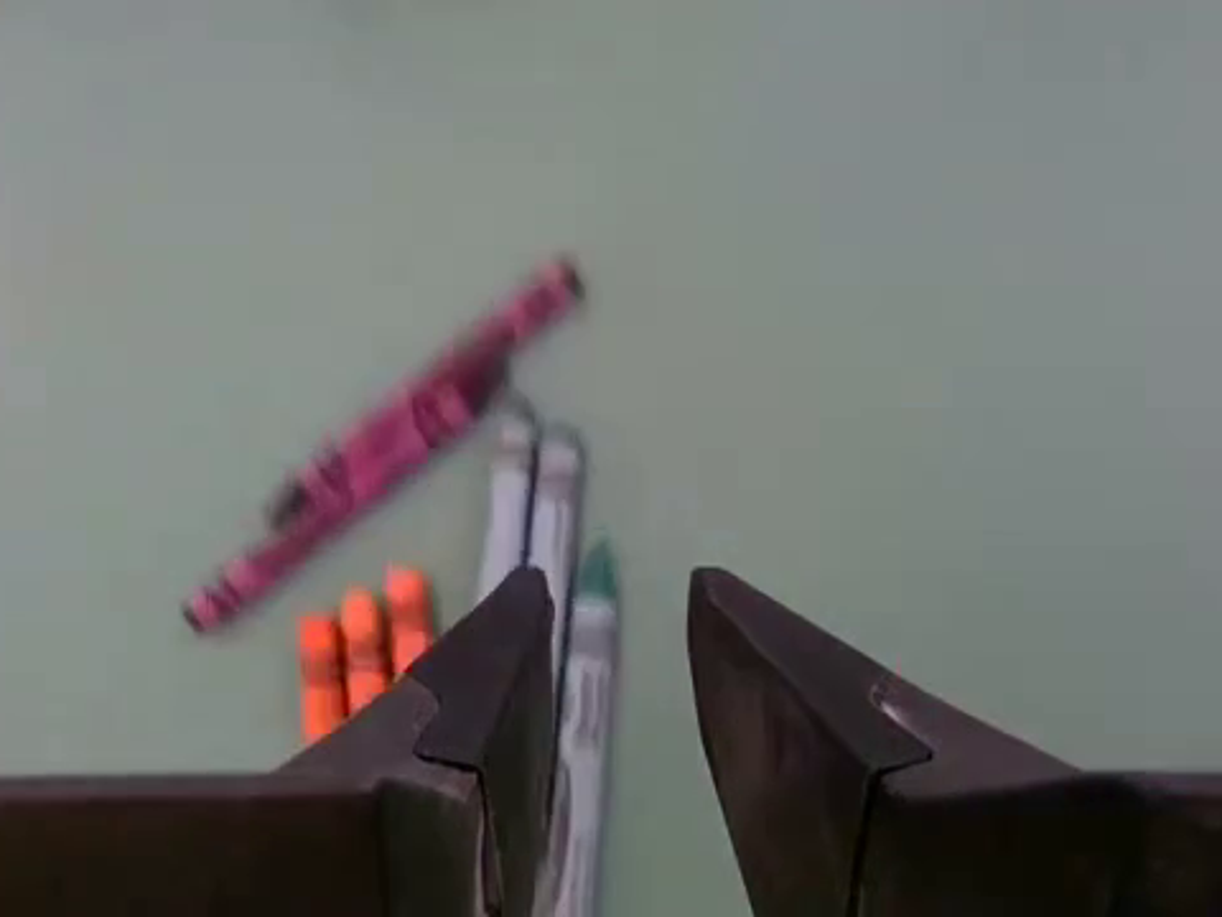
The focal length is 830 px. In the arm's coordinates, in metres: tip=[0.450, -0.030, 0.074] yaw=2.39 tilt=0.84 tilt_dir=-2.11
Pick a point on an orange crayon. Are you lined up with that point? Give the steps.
Orange crayon: at (316, 627)
Spot straight below the gripper: (667, 702)
Offset right in the image ≈ -0.079 m
Offset up in the image ≈ 0.020 m
Image right, in the arm's axes = (cos(yaw), sin(yaw)) = (cos(2.39), sin(2.39)) = (-0.731, 0.683)
Image up, in the arm's axes = (-sin(yaw), cos(yaw)) = (-0.683, -0.731)
Move = offset right × image right + offset up × image up = -0.079 × (-0.731, 0.683) + 0.020 × (-0.683, -0.731) = (0.044, -0.069) m
Goal = tip + move = (0.450, -0.030) + (0.044, -0.069) = (0.494, -0.099) m
Distance to move = √(0.044² + (-0.069)²) = 0.082 m
Lined up (within 0.02 m)? 0.082 ≥ 0.02, so no
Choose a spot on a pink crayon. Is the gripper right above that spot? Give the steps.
Pink crayon: at (446, 406)
Spot straight below the gripper: (667, 702)
Offset right in the image ≈ -0.046 m
Offset up in the image ≈ 0.068 m
Image right, in the arm's axes = (cos(yaw), sin(yaw)) = (cos(2.39), sin(2.39)) = (-0.731, 0.683)
Image up, in the arm's axes = (-sin(yaw), cos(yaw)) = (-0.683, -0.731)
Move = offset right × image right + offset up × image up = -0.046 × (-0.731, 0.683) + 0.068 × (-0.683, -0.731) = (-0.013, -0.081) m
Goal = tip + move = (0.450, -0.030) + (-0.013, -0.081) = (0.437, -0.111) m
Distance to move = √((-0.013)² + (-0.081)²) = 0.082 m
Lined up (within 0.02 m)? 0.082 ≥ 0.02, so no
